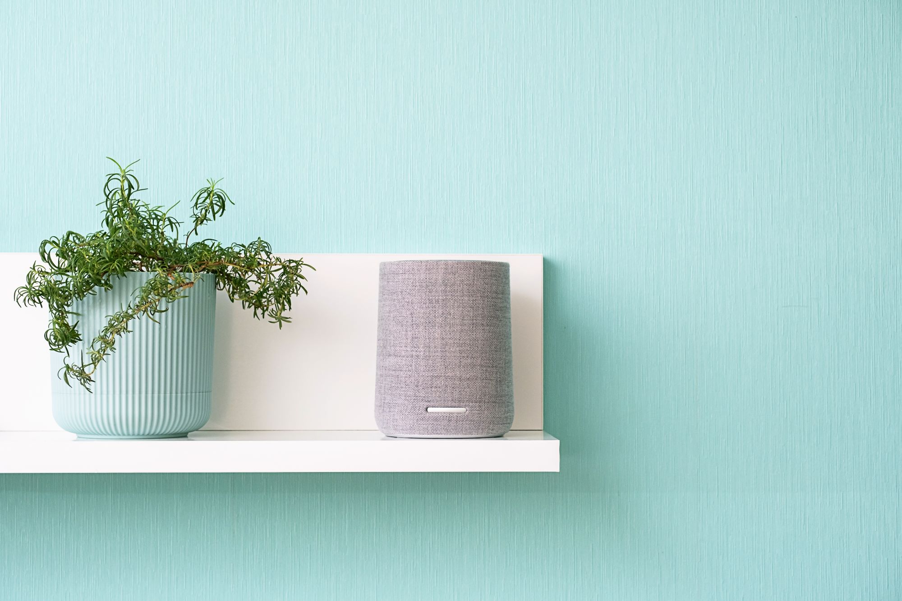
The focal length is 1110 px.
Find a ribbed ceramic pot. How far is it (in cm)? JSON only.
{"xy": [142, 367], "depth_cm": 116.6}
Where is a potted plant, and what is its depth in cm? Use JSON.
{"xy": [145, 310], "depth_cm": 114.7}
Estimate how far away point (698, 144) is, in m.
1.350
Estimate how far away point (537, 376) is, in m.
1.315
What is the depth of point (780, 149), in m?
1.352
